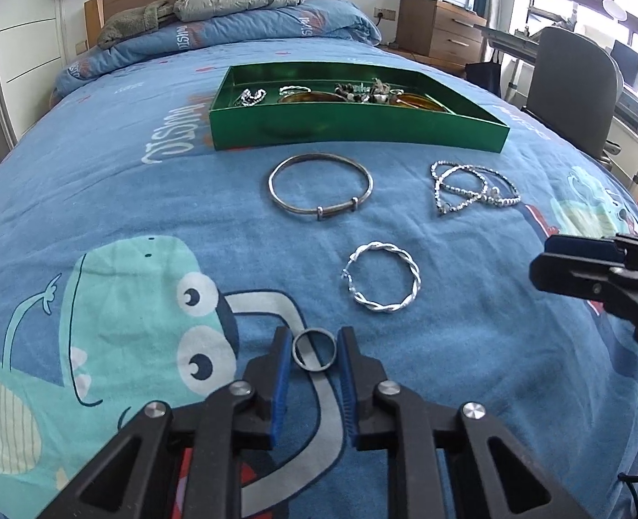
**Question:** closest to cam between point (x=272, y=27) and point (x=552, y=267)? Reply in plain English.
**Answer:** Point (x=552, y=267).

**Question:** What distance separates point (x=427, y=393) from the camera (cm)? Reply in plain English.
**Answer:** Somewhere near 10.7 cm.

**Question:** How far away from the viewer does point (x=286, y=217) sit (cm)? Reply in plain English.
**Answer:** I'd say 16.5 cm.

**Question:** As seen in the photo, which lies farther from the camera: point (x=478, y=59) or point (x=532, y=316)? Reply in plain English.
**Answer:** Probably point (x=478, y=59).

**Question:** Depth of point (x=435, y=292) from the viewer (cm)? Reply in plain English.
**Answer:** Roughly 14.0 cm.

